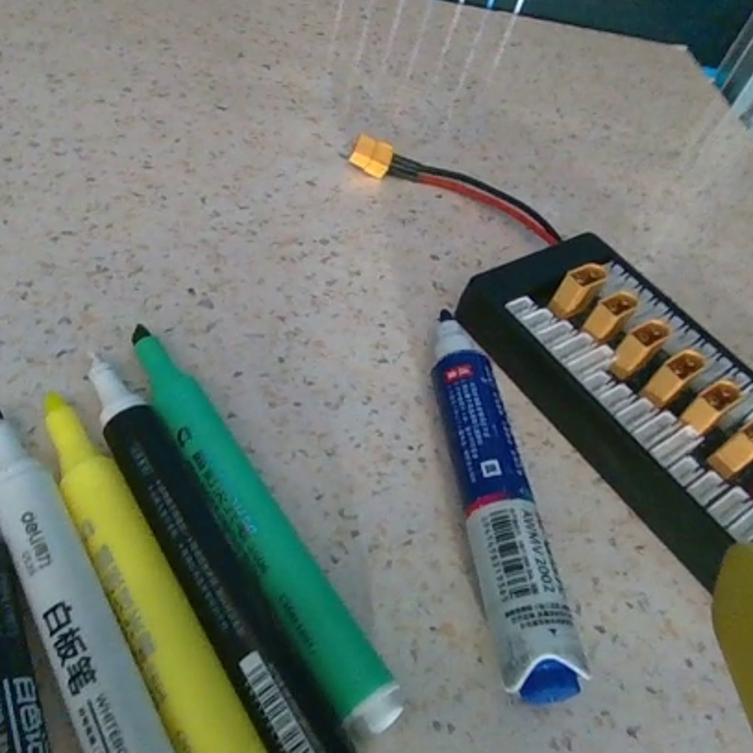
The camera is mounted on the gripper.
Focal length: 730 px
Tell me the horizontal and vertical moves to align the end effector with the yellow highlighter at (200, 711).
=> Left by 2.9 cm, down by 6.1 cm
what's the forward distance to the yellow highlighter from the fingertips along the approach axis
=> About 2.5 cm
